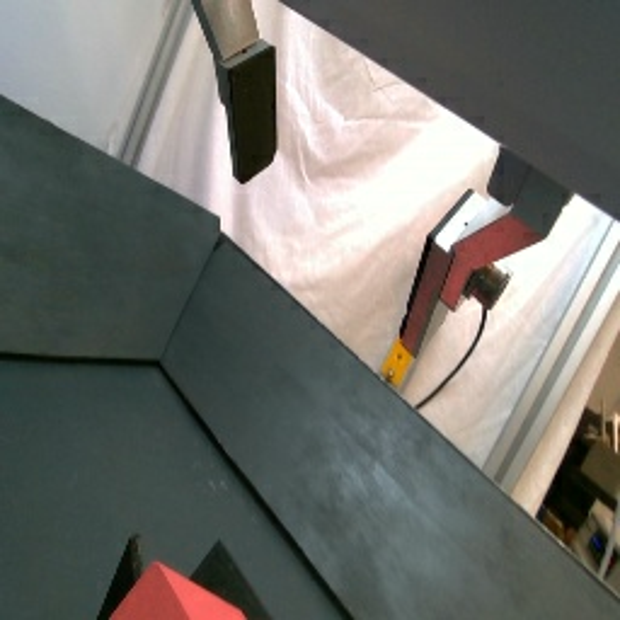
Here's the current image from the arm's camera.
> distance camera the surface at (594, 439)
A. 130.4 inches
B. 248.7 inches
A. 130.4 inches
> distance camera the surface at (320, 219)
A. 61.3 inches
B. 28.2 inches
B. 28.2 inches
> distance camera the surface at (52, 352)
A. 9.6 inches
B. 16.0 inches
B. 16.0 inches
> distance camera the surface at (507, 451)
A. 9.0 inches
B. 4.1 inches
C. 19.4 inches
C. 19.4 inches
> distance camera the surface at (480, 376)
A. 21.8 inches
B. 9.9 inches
A. 21.8 inches
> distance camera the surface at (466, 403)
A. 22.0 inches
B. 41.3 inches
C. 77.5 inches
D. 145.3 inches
A. 22.0 inches
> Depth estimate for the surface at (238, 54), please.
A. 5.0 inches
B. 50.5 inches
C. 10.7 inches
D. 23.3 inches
A. 5.0 inches
